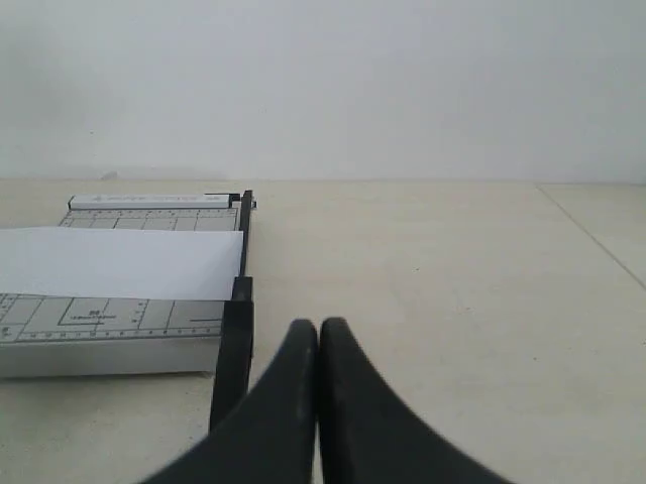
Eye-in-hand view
Question: How far ahead of your fingertips is the paper at (45,261), counting only the way the gripper faces?
1) 49.6 centimeters 2) 10.5 centimeters 3) 29.6 centimeters 4) 17.7 centimeters
Answer: 3

Question: Is the gripper more to the left than the paper at (45,261) is?
1) Yes 2) No
Answer: 2

